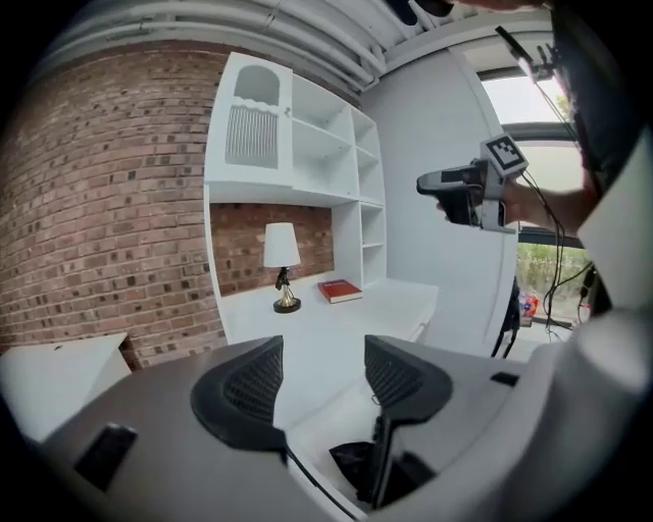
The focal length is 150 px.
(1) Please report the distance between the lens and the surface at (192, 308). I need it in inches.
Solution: 23.4 in
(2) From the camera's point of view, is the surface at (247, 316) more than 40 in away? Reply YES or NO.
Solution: NO
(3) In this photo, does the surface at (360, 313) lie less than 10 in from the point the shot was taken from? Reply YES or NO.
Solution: NO
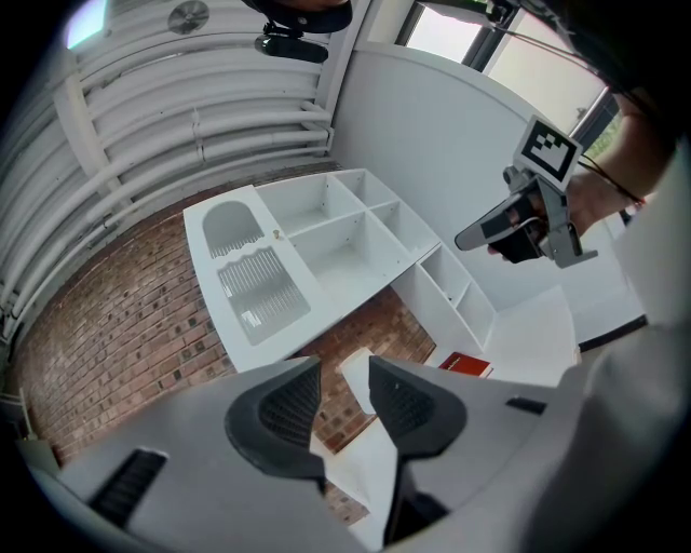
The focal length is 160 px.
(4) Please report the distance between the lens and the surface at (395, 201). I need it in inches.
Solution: 33.7 in
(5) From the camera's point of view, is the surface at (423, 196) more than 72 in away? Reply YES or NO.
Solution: NO
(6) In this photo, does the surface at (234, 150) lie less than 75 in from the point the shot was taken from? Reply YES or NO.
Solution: YES
